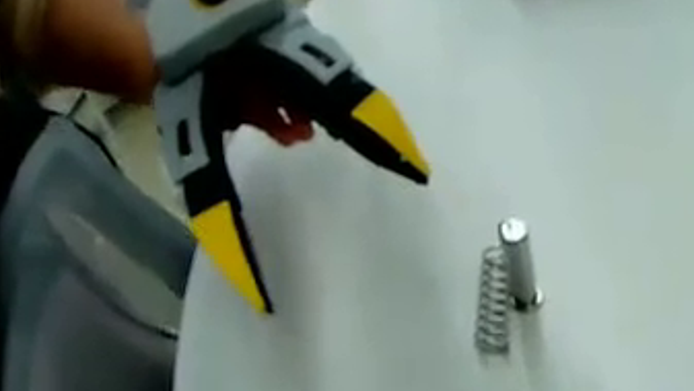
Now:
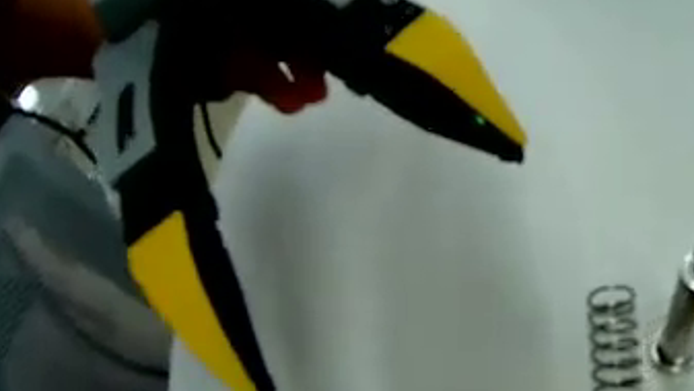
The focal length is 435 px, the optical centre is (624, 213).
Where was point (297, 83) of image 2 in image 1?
[292, 125]
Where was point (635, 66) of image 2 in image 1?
[540, 109]
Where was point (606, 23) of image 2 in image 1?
[525, 73]
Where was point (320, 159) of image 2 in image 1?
[307, 174]
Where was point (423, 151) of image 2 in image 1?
[383, 171]
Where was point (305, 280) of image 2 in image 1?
[297, 259]
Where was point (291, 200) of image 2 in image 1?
[285, 203]
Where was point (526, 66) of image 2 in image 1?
[460, 108]
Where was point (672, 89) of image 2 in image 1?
[565, 126]
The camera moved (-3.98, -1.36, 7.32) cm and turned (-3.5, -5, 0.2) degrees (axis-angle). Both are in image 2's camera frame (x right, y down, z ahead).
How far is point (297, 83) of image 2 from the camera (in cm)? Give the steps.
In image 1: (292, 125)
Lens distortion: too large to triangulate
Estimated depth ≈ 12.6 cm
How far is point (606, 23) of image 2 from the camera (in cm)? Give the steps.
In image 1: (525, 73)
Lens distortion: too large to triangulate
Estimated depth ≈ 25.5 cm
